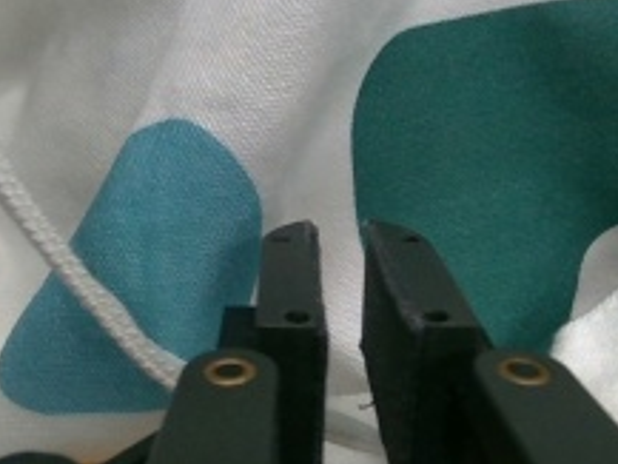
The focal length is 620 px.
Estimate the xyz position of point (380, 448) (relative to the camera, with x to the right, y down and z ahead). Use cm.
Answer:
(1.4, 4.2, 12.0)

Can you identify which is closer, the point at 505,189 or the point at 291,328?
the point at 291,328

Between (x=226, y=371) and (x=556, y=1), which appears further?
(x=556, y=1)

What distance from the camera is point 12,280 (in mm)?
159

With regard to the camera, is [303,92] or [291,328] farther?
[303,92]

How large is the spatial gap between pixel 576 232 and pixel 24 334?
0.105 meters

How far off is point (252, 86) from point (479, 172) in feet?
0.177

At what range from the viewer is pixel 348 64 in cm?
10.8

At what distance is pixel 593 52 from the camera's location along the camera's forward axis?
112 mm

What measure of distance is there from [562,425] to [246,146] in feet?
0.188

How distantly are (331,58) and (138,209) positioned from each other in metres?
0.040

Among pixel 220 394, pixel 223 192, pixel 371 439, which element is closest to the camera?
pixel 220 394

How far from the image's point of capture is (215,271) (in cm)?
9.6

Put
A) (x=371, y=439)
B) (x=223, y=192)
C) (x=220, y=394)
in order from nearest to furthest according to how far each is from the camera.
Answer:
1. (x=220, y=394)
2. (x=223, y=192)
3. (x=371, y=439)

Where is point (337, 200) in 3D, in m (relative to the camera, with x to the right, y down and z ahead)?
(0.005, -0.006, 0.120)

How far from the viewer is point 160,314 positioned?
0.093 m

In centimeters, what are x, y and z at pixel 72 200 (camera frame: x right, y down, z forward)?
(-4.8, -0.6, 12.3)

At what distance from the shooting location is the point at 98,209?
9.3 centimetres

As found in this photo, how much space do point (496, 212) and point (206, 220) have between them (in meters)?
0.064

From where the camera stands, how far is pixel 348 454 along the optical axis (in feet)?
0.402

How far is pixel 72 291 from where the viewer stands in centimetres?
8.6

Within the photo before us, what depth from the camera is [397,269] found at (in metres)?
0.092
